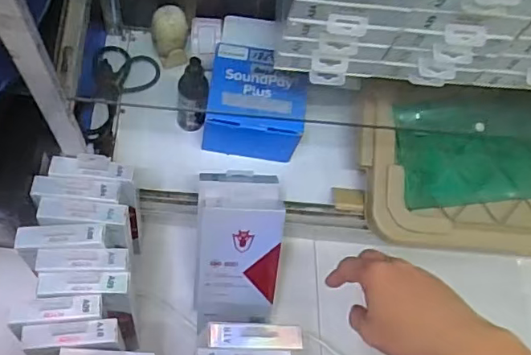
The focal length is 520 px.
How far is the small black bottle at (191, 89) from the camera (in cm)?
70.2
